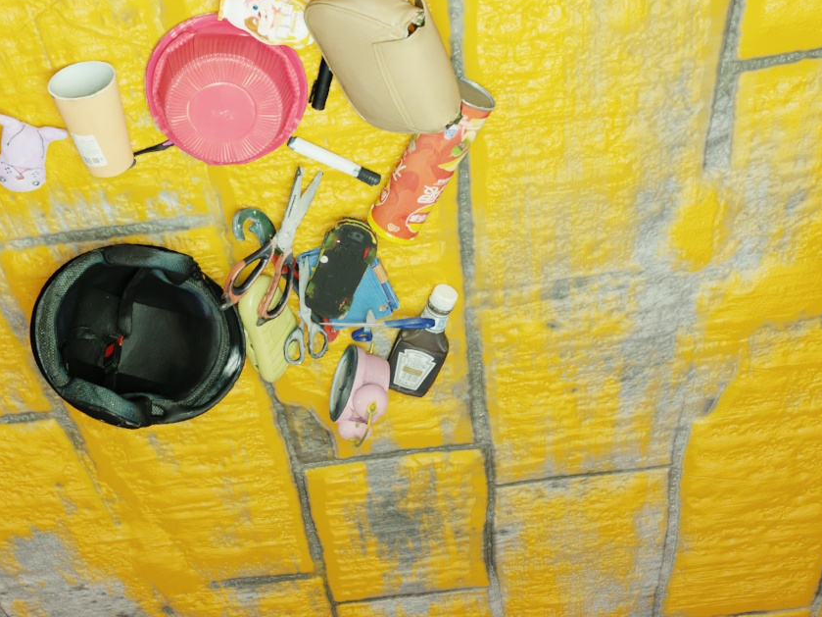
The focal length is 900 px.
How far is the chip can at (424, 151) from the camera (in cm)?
111.3
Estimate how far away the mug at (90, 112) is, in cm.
106.3
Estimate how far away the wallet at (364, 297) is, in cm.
125.3
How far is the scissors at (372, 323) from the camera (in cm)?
125.6
